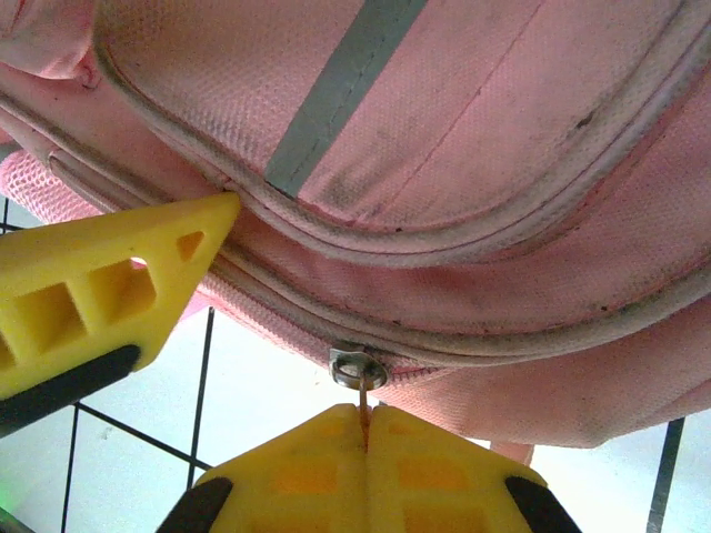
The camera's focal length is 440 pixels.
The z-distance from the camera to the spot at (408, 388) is 4.2 in.
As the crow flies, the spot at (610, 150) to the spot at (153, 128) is 3.9 in.
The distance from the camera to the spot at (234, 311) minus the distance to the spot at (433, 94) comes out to 0.8 in.
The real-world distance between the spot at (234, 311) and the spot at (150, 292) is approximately 1.0 in.
